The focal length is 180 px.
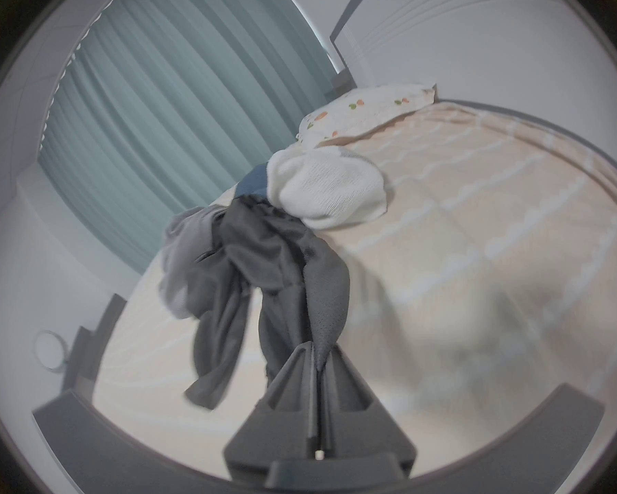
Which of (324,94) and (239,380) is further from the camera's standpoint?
(324,94)

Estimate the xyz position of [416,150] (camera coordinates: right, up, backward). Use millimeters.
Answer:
(196, 176, -268)

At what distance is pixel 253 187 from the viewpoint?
29.9 cm

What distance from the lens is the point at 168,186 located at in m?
1.337

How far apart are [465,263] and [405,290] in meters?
0.058

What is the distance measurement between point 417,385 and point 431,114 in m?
0.547

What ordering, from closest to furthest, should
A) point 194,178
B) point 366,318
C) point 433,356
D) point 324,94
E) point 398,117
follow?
1. point 433,356
2. point 366,318
3. point 398,117
4. point 324,94
5. point 194,178

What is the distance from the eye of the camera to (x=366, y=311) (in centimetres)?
14.4

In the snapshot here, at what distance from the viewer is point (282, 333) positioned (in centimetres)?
15.1

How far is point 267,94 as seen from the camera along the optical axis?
3.329ft

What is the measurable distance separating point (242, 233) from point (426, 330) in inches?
8.59

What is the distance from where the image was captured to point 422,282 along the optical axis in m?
0.132

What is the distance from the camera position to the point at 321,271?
13.4 centimetres

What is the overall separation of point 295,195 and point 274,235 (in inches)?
2.27

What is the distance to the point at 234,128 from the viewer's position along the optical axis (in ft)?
3.699

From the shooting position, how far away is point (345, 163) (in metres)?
0.213

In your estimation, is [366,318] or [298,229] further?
[298,229]

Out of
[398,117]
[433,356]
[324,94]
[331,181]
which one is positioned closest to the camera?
[433,356]

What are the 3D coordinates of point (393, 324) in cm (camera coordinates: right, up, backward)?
(6.7, -6.0, -12.4)

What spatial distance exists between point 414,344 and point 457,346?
0.031m

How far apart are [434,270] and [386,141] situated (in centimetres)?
35.2

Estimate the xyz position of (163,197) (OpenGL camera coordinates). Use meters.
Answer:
(-1.393, 0.480, -1.393)

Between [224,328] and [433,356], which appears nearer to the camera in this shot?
[433,356]
